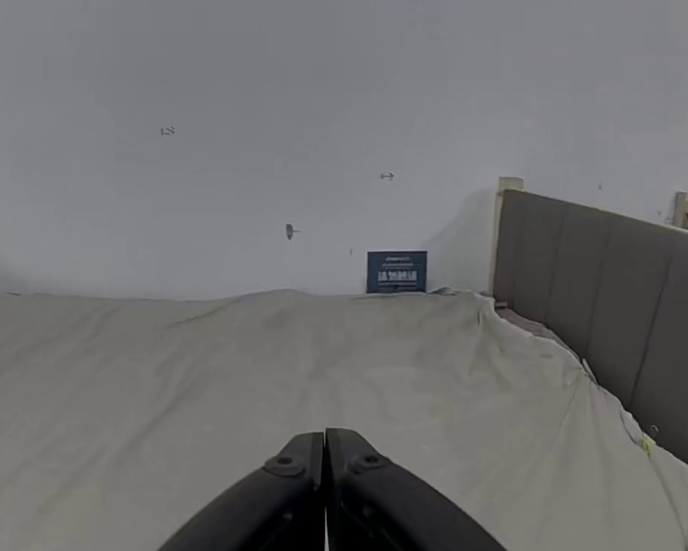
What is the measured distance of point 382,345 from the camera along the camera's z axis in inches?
33.62

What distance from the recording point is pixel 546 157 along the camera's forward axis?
3.957 feet

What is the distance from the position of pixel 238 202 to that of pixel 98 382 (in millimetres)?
633

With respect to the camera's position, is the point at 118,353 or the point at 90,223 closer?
the point at 118,353

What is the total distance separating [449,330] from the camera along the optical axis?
0.909 metres

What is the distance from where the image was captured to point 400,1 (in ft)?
3.378

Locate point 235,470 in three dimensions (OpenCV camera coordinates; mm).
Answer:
(-139, 254, 509)

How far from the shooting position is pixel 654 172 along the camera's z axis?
49.77 inches

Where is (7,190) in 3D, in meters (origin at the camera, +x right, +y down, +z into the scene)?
(-1.044, -0.250, 1.035)

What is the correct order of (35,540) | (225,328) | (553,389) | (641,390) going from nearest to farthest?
(35,540), (641,390), (553,389), (225,328)

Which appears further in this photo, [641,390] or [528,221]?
[528,221]

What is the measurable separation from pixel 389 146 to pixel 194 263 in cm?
64.4

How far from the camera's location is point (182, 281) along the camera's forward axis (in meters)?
1.179

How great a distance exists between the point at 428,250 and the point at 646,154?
90.6 centimetres

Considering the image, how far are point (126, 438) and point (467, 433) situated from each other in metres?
0.489

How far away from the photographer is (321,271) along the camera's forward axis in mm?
1221

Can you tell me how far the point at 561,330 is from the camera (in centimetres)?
80.4

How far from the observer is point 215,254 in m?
1.171

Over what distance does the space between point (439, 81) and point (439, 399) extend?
2.872 ft

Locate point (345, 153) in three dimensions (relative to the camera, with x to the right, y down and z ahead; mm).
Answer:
(4, -335, 1139)

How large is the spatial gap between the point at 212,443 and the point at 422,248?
0.860 m

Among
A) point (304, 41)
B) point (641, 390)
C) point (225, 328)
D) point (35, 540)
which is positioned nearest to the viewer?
point (35, 540)

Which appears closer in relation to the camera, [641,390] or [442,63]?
[641,390]
